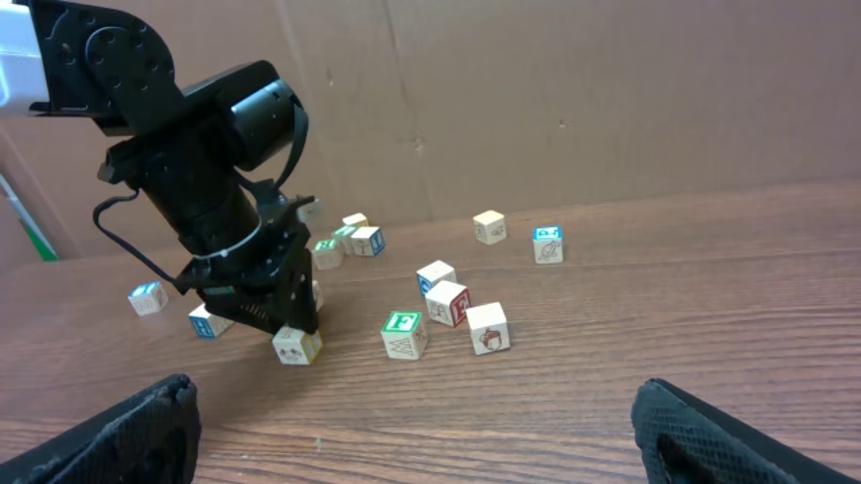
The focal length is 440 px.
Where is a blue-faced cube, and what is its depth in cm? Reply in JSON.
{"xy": [545, 234], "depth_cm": 47.9}
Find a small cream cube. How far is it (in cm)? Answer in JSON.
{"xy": [489, 222], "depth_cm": 54.1}
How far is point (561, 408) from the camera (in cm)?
30.9
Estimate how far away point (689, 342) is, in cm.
33.9
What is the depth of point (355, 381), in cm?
37.7
